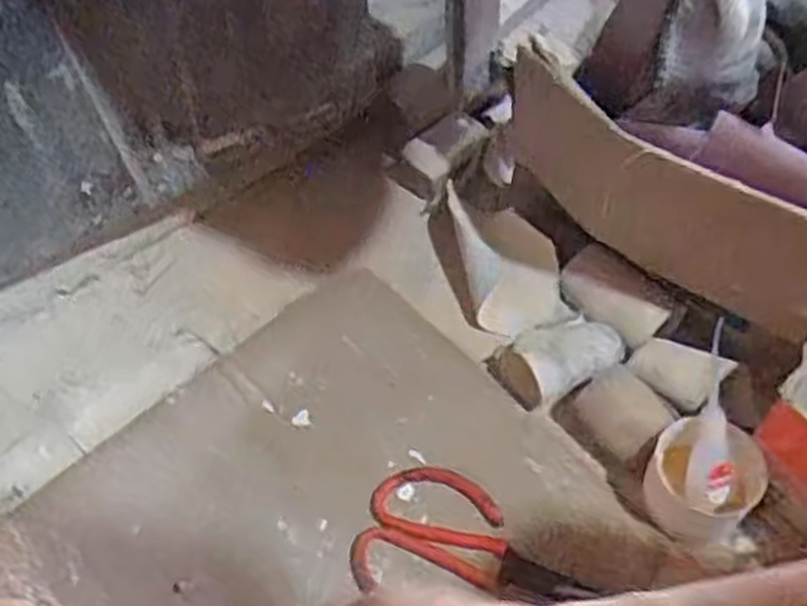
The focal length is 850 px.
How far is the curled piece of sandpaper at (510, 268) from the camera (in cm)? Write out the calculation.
Opposite edges: (448, 179), (504, 338)
Physical size ≈ 12.8 cm
Apparent size = √((504 - 448)² + (338 - 179)²) = 169 px
Distance = focal length · physical size / apparent size = 850 · 12.8 / 169 = 64.4 cm
